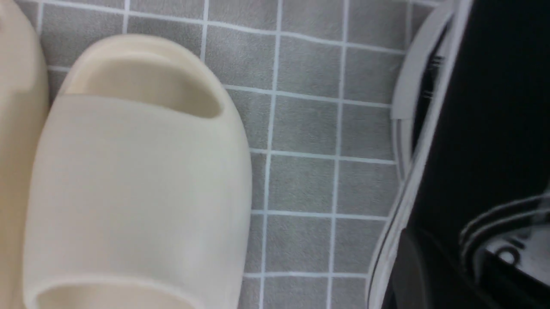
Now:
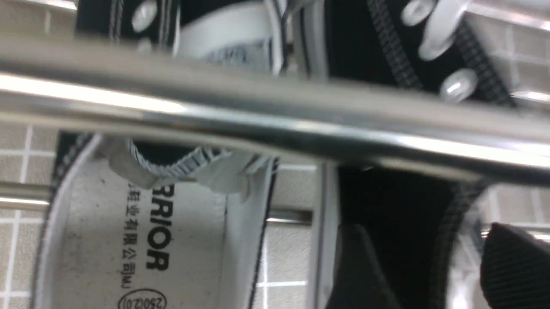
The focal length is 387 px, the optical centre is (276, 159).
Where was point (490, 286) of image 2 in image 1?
on the gripper
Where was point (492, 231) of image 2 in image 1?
on the gripper
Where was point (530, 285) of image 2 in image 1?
on the gripper
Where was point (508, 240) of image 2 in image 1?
on the gripper
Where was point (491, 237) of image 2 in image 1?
on the gripper
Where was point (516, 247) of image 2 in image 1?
on the gripper
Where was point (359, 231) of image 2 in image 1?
on the gripper
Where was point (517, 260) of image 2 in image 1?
on the gripper
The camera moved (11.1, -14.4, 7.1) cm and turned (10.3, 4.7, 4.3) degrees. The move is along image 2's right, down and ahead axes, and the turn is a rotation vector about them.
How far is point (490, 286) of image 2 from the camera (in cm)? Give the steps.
In image 1: it moves with the camera, so can't triangulate
Depth ≈ 10.9 cm
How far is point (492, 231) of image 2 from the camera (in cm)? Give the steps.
In image 1: it moves with the camera, so can't triangulate
Depth ≈ 11.1 cm
